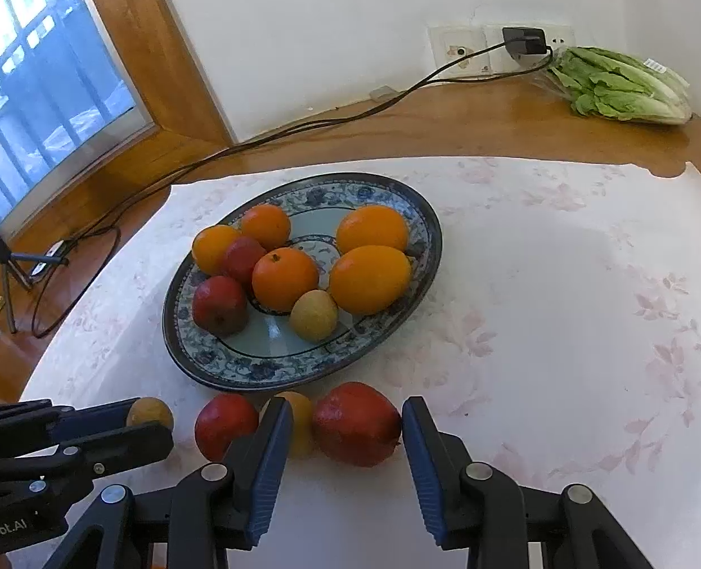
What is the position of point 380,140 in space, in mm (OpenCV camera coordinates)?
(32, -157, 354)

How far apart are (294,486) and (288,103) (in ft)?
1.657

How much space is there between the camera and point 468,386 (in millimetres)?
138

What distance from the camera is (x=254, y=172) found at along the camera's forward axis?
15.35 inches

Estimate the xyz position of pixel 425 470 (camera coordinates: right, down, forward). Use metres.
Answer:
(0.020, 0.050, 0.082)

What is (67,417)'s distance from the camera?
0.388ft

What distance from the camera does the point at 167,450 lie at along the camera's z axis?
12.7 cm

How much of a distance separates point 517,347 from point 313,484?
0.108 meters

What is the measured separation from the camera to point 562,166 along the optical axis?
0.232 metres

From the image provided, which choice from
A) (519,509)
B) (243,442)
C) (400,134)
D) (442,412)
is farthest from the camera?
(400,134)

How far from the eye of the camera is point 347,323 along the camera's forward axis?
0.172 m

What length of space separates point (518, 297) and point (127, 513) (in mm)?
179

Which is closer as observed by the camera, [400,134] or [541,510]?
[541,510]

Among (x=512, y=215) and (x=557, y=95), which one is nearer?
(x=512, y=215)

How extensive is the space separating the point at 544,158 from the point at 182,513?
0.331m

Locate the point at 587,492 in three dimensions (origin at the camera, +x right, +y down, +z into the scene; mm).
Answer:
(59, 49, 59)

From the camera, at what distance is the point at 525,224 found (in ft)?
0.640

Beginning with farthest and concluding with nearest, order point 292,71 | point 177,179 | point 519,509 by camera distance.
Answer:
1. point 177,179
2. point 292,71
3. point 519,509

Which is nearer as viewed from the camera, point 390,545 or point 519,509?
point 519,509

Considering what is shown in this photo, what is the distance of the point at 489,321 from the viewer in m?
0.157

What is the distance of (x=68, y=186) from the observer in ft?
1.562

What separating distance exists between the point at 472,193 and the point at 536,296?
102 mm

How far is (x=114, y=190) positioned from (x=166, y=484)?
53.7 cm
